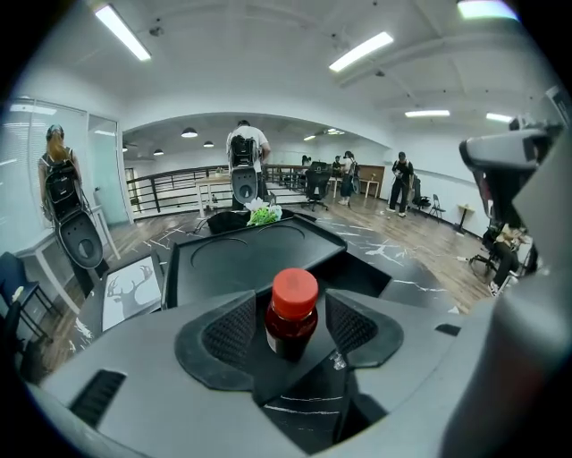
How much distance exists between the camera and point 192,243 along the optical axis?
18.4 centimetres

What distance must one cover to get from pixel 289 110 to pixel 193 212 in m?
3.285

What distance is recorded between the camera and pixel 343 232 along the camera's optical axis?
412 millimetres

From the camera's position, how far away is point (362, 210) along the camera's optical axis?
341.1 cm

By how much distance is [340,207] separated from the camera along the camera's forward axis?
3.592m

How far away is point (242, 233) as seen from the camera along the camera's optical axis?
0.738 feet

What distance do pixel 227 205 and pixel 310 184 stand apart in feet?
6.486

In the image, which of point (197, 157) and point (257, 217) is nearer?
point (257, 217)

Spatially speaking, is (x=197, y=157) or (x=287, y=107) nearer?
(x=287, y=107)

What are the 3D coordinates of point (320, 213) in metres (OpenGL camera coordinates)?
(0.703, 0.310, -2.973)

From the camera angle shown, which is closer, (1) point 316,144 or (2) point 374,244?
(2) point 374,244

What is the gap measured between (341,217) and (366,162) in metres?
4.450

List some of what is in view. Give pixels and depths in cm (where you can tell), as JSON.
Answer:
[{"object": "black marbled counter", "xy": [402, 269], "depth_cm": 24.6}, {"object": "shallow black box", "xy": [260, 260], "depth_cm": 16.9}, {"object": "red cap", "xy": [290, 314]}]

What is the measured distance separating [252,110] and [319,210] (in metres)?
2.769

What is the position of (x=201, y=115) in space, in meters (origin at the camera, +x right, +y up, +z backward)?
(-1.885, 2.400, -2.099)

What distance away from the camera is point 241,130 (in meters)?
1.460

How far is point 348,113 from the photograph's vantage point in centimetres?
304.4

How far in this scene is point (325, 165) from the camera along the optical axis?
8.309ft
